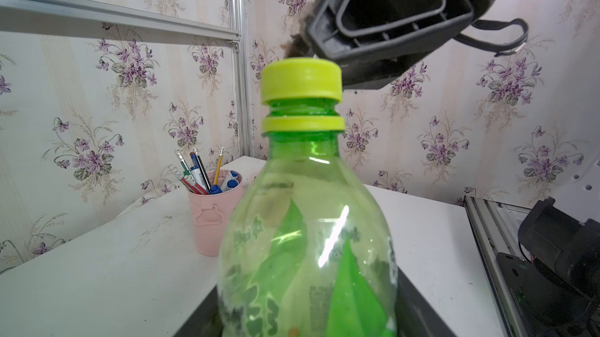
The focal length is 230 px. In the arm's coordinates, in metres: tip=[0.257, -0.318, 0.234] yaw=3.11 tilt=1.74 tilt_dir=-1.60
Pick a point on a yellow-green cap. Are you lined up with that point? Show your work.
Yellow-green cap: pixel (302, 79)
Where the gripper would land if lowered straight down: (314, 274)
Error right in the image ≈ -0.007 m
Error up in the image ≈ -0.001 m
Image right, in the arm's axes = (cos(yaw), sin(yaw)) = (cos(3.11), sin(3.11)) = (-1.000, 0.032)
Image up, in the arm's axes = (-sin(yaw), cos(yaw)) = (-0.032, -1.000)
Move = error right × image right + error up × image up = -0.007 × (-1.000, 0.032) + (-0.001) × (-0.032, -1.000) = (0.007, 0.001) m
Goal = tip + move = (0.257, -0.318) + (0.007, 0.001) = (0.264, -0.317) m
Length of the move = √(0.007² + 0.001²) = 0.007 m
Lined up (within 0.02 m)? 0.007 < 0.02, so yes
